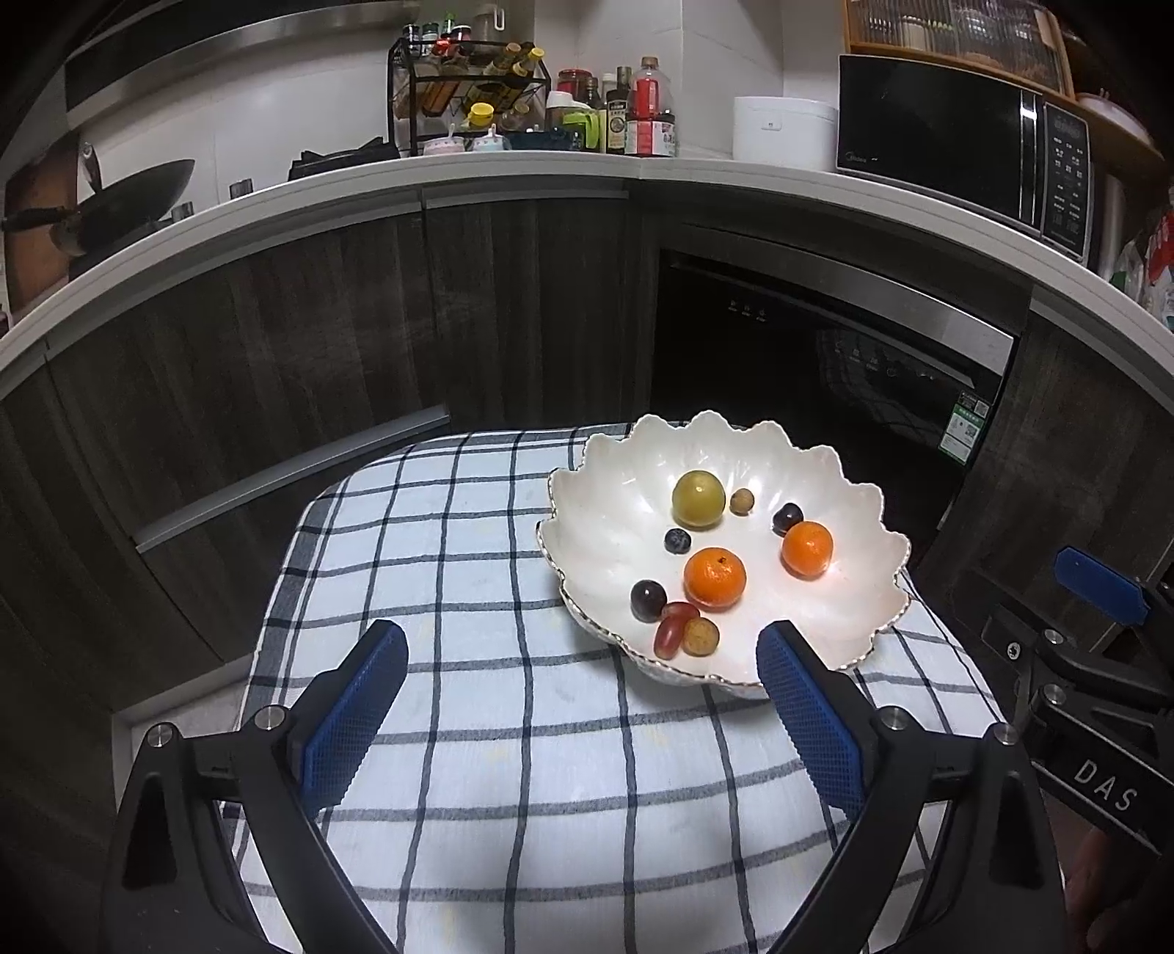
### Teleop here, how wide is the yellow-green round fruit at column 698, row 494 so I can set the jaws? Reply in plain English.
Around 4.7 cm across.

### For the log: distance between the blueberry at column 679, row 541 and the checked cloth at column 540, row 796? Reply in plain English.
Straight line: 22.6 cm.

